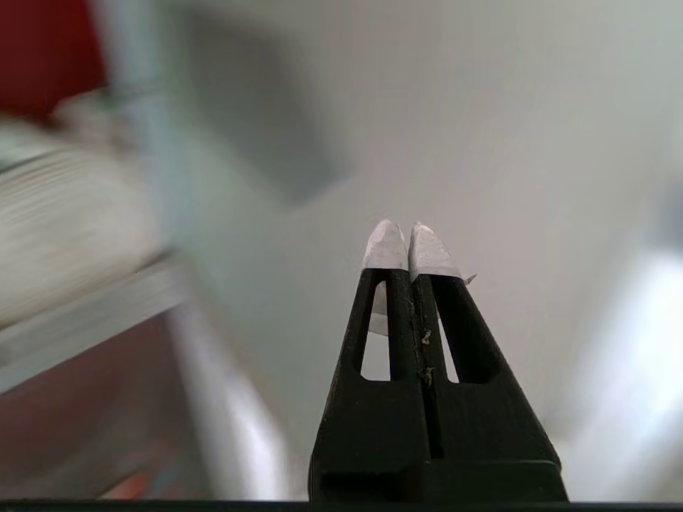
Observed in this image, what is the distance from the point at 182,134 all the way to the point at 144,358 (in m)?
0.37

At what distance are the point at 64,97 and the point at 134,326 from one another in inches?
13.21

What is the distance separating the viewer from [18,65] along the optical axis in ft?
1.98

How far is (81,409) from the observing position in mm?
712

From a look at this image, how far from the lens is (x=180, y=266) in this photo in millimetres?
713

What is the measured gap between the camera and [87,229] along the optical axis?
636mm

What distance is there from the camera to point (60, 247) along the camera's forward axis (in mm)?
620

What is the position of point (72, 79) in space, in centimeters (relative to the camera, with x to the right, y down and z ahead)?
(-36.8, -24.2, 65.0)

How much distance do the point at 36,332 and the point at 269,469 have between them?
552 mm

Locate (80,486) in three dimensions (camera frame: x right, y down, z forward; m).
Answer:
(-0.433, 0.383, 0.784)

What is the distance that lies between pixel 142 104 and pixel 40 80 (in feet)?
0.58

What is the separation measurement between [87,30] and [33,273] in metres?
0.33

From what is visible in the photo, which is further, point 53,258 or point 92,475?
point 92,475

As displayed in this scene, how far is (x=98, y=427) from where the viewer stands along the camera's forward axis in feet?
2.47

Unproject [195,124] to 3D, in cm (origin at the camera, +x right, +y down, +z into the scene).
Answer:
(-17.8, -16.2, 57.7)

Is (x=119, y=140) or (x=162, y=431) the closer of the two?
(x=119, y=140)

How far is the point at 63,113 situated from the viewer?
25.27 inches

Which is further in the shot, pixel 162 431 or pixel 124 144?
pixel 162 431

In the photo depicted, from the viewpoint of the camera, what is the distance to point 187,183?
0.64 metres

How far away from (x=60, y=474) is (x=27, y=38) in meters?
0.64

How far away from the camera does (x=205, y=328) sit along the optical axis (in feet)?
2.69
